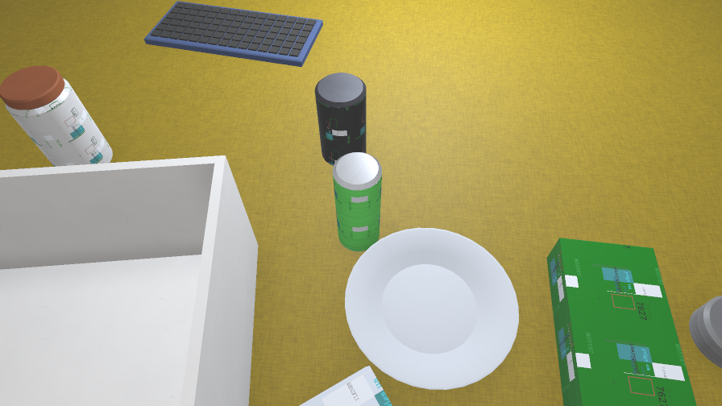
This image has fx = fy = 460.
Report the point-to-point distance between the plate at pixel (431, 308) and the can at pixel (358, 200). In centimeters, please. Format: JSON
Answer: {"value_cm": 15.7}
How far from the camera would you say the jar at pixel (54, 117) is? In centimeters, please. Format: JSON
Answer: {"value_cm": 56.4}
What is the depth value of point (470, 359)? In centimeters, please. Format: JSON
Answer: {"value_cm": 48.6}
Is the distance from the camera to point (511, 8) smaller than the distance from the camera to the plate at pixel (431, 308)? Format: JSON
Answer: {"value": false}
Need depth of the can at pixel (358, 200) from the camera. In centimeters, please. Format: JSON
Answer: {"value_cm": 48.8}
